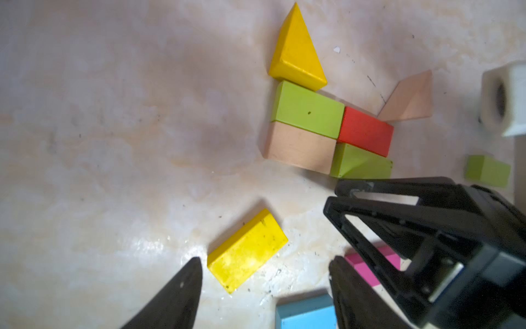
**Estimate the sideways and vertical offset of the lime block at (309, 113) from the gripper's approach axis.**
right by 36 mm, up by 52 mm

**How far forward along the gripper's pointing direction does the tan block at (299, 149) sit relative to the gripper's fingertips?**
~78 mm

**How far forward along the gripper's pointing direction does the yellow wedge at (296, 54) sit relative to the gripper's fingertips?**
~87 mm

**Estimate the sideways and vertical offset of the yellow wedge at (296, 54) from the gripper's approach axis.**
right by 22 mm, up by 93 mm

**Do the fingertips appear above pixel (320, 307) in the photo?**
yes

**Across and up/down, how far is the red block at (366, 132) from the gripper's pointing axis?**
right by 92 mm, up by 34 mm

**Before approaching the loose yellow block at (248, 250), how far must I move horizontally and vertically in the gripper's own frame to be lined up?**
left by 14 mm, down by 36 mm

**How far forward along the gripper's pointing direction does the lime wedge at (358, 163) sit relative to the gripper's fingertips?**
~89 mm

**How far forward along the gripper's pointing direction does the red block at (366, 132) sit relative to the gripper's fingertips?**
~102 mm

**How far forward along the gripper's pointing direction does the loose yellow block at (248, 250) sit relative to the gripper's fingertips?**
~38 mm

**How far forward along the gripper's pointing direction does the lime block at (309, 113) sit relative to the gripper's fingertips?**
~91 mm

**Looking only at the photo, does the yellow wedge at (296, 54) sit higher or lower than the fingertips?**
higher

